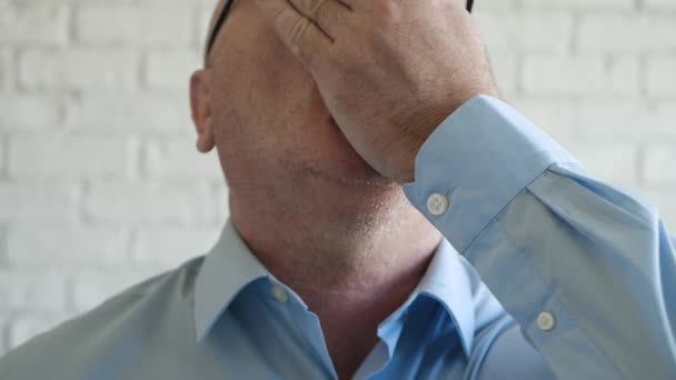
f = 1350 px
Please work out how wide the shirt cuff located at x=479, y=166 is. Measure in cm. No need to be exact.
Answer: ~6 cm
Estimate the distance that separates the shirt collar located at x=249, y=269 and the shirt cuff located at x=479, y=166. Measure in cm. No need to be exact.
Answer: ~25 cm
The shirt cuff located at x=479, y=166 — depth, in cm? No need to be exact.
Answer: ~83 cm
